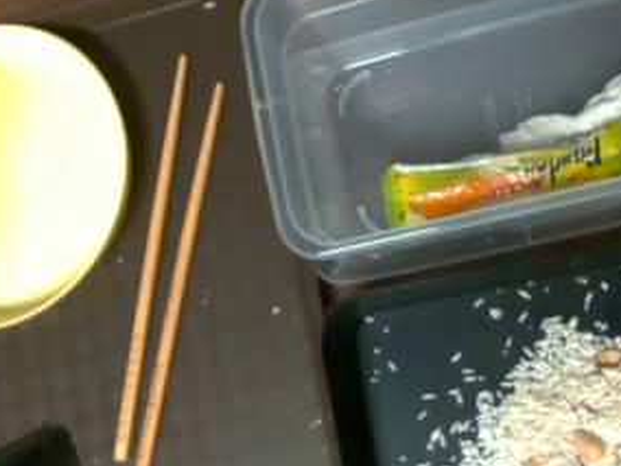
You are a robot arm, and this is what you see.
At what distance from the camera does the spot at <429, 68> appear? Measure in mm. Format: JSON

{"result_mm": 404}

Tell me how far into the scene the spot at <215, 167> sits, measured from the camera. Measure in mm. Format: JSON

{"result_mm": 433}

Estimate the real-world distance between the spot at <326, 329> and the spot at <429, 68>. Measure in mm. Format: JSON

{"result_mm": 159}

If I'm looking through this camera, how far away is the spot at <353, 445>? Measure in mm. Format: JSON

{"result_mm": 383}

Measure the spot at <471, 254> to the spot at <49, 178>, straight line. Measure in mm. Format: JSON

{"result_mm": 263}

Compute the depth of the spot at <326, 329> in camera coordinates. Measure in mm. Format: JSON

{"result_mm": 393}

Distance to the spot at <49, 178> exceeds distance to the spot at <523, 292> by how much? Measure in mm. Format: JSON

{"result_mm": 92}

How far back from the lens is the spot at <471, 254>? Measure in mm. Format: JSON

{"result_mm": 381}

